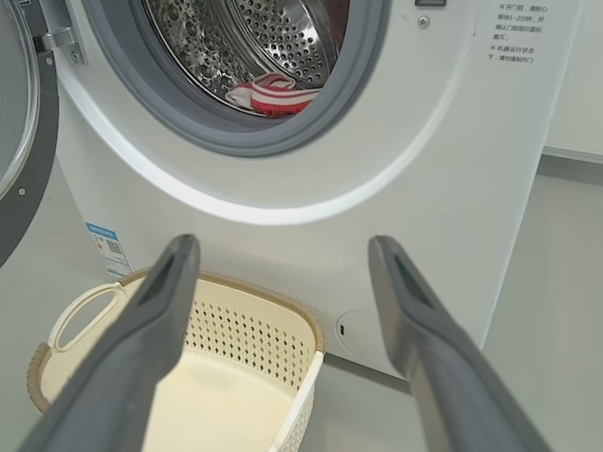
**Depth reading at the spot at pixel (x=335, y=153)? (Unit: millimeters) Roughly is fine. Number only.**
423

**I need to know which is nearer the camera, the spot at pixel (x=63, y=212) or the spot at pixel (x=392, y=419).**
spot at pixel (x=392, y=419)

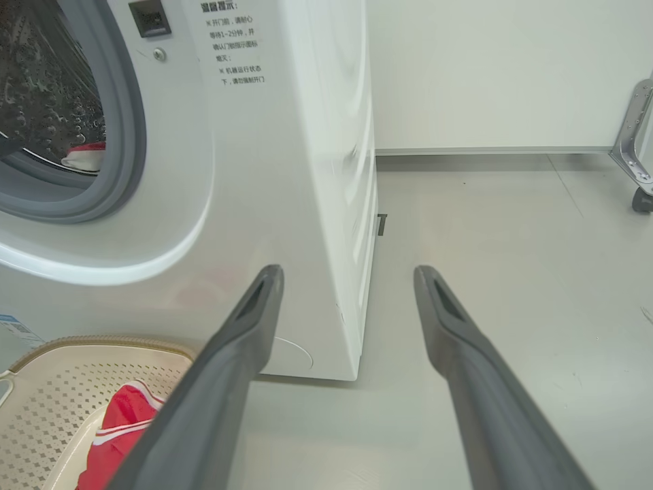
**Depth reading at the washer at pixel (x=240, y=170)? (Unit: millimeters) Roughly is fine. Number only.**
266

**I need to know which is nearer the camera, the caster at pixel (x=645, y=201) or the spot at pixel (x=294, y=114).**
spot at pixel (x=294, y=114)

